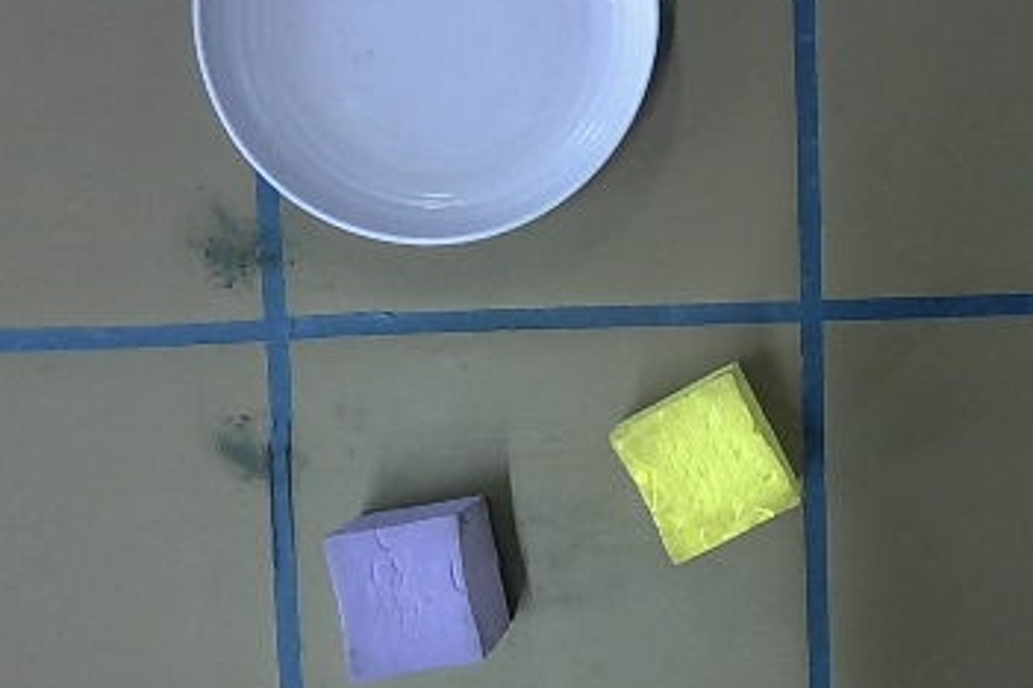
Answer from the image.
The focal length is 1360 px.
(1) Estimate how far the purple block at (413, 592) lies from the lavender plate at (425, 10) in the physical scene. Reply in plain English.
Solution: Straight-line distance, the lavender plate at (425, 10) to the purple block at (413, 592): 254 mm.
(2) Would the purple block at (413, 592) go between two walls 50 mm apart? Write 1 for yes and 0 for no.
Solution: 0
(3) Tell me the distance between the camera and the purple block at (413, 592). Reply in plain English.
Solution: Measured from the camera, the purple block at (413, 592) is 559 mm away.
